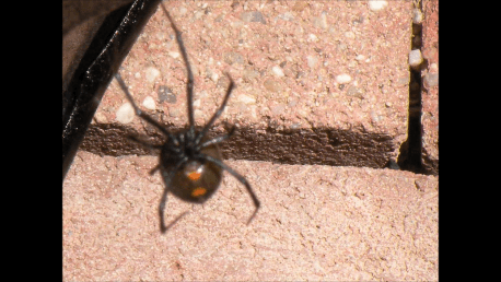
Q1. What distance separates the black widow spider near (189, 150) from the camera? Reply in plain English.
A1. About 11.1 centimeters.

